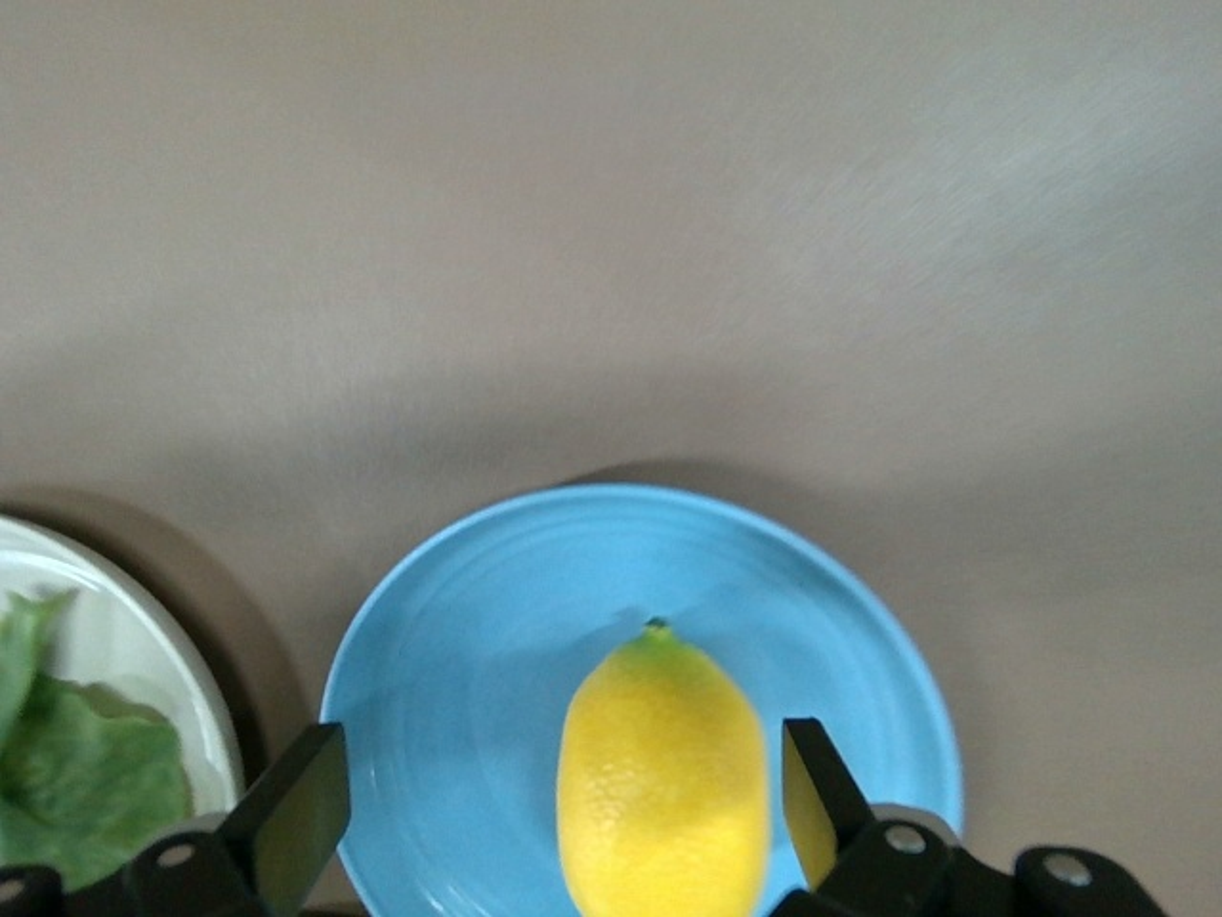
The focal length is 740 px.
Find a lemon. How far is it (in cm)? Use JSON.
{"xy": [659, 784], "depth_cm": 18.5}
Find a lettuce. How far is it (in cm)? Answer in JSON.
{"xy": [77, 784], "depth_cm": 27.3}
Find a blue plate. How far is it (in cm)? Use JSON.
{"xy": [459, 650], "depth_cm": 24.9}
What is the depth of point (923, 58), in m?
0.20
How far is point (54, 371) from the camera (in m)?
0.27
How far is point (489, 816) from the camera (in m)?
0.26
